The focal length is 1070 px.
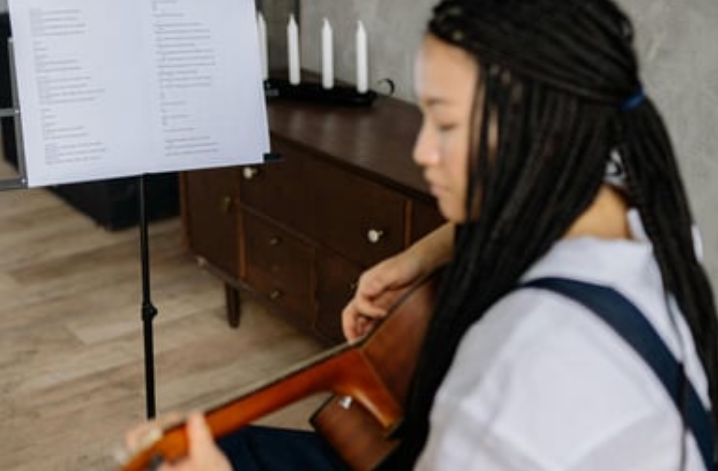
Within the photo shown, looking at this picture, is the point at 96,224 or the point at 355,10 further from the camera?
the point at 96,224

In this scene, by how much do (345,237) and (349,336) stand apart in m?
0.90

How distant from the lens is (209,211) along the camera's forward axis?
2899mm

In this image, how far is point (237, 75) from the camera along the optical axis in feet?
6.01

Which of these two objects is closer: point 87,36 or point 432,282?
point 432,282

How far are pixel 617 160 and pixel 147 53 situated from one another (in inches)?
35.7

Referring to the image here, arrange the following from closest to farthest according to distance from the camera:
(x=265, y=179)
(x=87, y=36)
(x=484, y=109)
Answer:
(x=484, y=109), (x=87, y=36), (x=265, y=179)

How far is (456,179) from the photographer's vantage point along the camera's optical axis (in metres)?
1.08

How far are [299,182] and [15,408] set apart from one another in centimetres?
88

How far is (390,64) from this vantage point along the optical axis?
2.79 metres

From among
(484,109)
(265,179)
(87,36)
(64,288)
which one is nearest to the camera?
(484,109)

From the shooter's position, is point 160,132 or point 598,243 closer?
point 598,243

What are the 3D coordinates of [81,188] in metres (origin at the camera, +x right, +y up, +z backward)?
(-0.96, 0.16, -3.65)

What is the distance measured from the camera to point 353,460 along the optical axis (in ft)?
4.35

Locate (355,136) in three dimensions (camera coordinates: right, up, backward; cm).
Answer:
(-1, 23, -247)

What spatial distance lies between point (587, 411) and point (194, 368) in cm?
189

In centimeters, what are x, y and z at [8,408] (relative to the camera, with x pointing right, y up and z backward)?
(-85, -42, -251)

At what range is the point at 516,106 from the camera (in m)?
1.02

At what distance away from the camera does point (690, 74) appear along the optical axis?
208cm

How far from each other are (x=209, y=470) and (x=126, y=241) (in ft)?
8.45

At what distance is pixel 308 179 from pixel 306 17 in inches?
28.9

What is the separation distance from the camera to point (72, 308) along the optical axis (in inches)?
119

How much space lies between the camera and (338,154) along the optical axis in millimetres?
2336
